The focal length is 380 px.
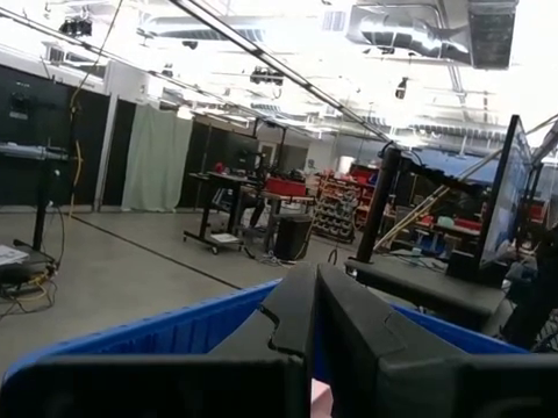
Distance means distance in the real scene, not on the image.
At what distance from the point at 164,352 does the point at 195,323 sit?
0.061 meters

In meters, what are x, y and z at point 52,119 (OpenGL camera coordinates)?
(-2.024, 0.806, -3.363)

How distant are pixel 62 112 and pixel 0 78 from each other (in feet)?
1.713

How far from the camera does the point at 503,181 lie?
109.4 centimetres

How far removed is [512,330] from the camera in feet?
2.262

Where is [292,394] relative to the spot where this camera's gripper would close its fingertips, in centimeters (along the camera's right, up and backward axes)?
(-0.9, 0.2, 7.4)

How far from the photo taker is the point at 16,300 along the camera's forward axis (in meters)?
2.958

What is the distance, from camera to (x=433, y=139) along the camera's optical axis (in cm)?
571.3

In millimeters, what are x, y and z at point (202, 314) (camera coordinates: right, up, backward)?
(-106, -146, -523)

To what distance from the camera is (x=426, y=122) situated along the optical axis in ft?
18.426

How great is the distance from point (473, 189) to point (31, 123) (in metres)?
3.434

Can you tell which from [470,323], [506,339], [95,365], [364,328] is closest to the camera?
[95,365]

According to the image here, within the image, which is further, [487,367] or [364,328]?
[364,328]

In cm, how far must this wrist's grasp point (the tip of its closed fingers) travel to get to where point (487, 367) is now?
7.6

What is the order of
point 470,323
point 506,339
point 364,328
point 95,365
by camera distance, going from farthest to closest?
point 470,323
point 506,339
point 364,328
point 95,365

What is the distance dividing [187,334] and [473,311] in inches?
35.70

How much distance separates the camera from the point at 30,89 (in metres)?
3.194

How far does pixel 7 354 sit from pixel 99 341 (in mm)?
2520

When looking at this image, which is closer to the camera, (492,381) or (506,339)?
(492,381)

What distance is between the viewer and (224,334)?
565 millimetres

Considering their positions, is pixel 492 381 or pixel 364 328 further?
pixel 364 328

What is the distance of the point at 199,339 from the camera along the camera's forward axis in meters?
0.510

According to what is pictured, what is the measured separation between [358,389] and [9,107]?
3837 mm

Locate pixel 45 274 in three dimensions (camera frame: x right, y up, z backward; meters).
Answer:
(-2.128, -0.600, -3.416)

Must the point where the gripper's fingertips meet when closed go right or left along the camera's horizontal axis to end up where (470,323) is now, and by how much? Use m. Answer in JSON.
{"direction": "right", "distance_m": 0.545}

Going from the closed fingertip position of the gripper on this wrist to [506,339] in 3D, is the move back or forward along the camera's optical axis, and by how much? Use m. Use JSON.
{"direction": "forward", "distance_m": 0.587}

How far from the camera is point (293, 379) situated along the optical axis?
0.116 ft
